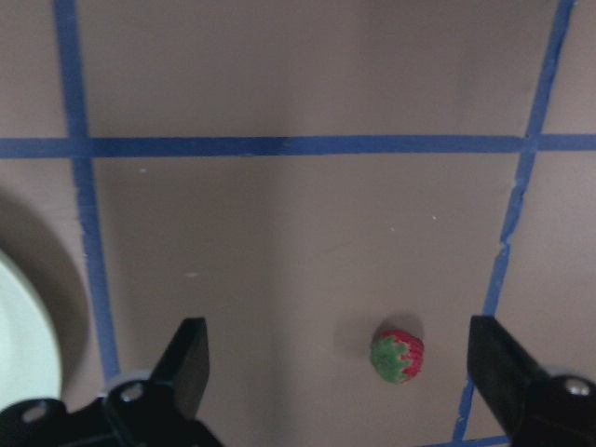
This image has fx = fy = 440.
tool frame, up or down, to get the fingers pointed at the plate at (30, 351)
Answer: down
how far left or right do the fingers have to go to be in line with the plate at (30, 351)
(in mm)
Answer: left: 158 mm
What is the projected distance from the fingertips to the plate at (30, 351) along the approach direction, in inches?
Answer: approximately 2.3 in
